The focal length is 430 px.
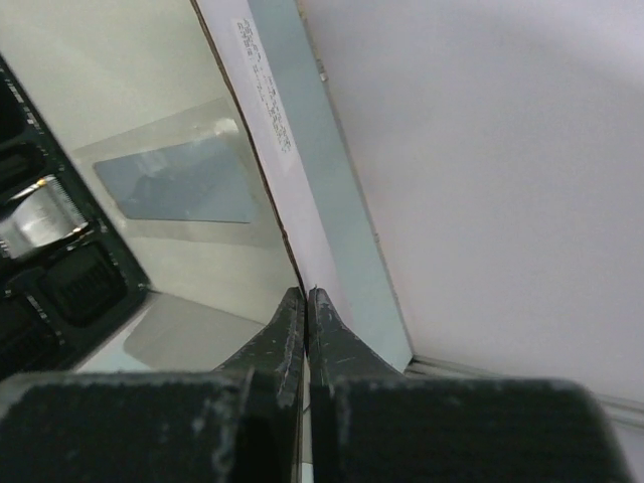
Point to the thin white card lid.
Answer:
(281, 121)

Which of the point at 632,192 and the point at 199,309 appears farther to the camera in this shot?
the point at 632,192

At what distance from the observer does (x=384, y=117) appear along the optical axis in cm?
58.7

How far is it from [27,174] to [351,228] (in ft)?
1.448

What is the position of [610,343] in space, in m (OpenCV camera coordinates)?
(0.394, 0.140, 0.599)

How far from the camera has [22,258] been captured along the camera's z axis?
0.282 m

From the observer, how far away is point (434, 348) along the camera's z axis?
79.8 cm

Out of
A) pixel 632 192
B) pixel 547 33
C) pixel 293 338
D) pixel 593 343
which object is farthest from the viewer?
pixel 593 343

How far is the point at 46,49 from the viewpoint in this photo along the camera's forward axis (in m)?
0.256

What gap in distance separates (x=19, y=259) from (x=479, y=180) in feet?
1.660

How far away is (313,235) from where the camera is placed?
5.61 inches

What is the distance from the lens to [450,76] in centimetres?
51.2

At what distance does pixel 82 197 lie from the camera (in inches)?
12.27

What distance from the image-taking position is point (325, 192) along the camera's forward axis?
60.3cm

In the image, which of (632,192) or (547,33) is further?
(632,192)

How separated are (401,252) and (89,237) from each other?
1.622ft

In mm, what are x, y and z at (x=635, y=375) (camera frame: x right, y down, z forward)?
(434, 186, 606)

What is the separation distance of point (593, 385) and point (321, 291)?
0.692 metres
